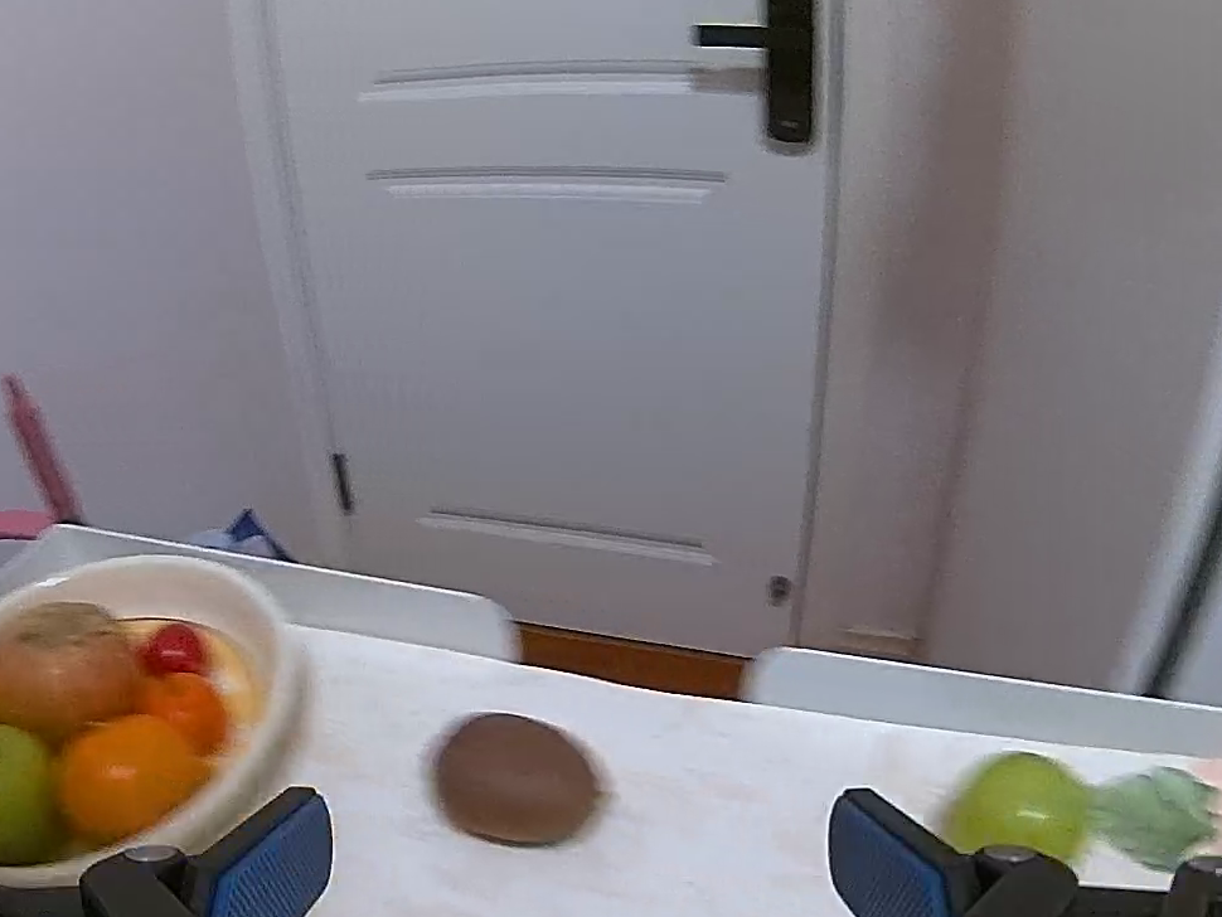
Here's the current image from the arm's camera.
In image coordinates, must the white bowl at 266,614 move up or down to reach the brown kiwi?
Down
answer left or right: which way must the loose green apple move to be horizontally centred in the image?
Left
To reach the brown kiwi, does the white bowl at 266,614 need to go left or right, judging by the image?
Right
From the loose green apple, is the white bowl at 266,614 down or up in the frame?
Up
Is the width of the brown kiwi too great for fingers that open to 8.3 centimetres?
No
